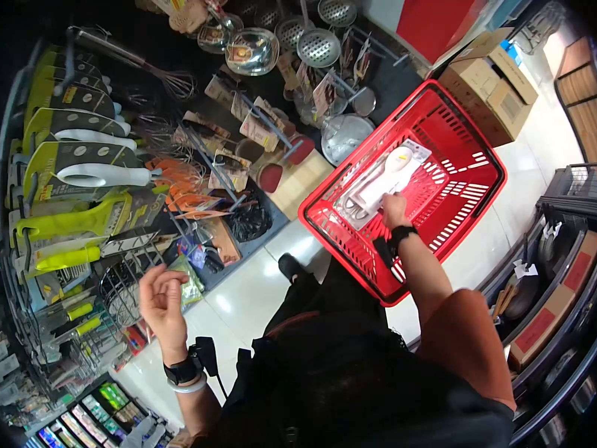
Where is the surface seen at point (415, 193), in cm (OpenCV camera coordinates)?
(38.6, -9.8, 68.0)

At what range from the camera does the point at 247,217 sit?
1022 mm

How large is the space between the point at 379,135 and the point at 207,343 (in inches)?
20.17

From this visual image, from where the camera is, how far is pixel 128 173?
0.586 feet

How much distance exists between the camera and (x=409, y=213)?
26.94 inches

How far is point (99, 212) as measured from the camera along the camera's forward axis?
206mm

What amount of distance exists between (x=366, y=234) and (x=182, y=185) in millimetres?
544

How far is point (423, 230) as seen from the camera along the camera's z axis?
23.17 inches

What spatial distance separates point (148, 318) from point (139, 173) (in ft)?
0.61

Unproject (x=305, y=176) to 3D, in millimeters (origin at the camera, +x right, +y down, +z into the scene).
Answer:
(30, -205, 974)

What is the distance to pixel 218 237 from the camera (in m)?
1.11

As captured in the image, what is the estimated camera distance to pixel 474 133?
401 millimetres

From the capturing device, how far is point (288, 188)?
990mm

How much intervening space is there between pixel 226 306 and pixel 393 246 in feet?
13.03

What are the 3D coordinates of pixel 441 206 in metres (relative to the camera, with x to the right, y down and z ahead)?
(0.421, -0.048, 0.578)

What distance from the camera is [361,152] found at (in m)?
0.47
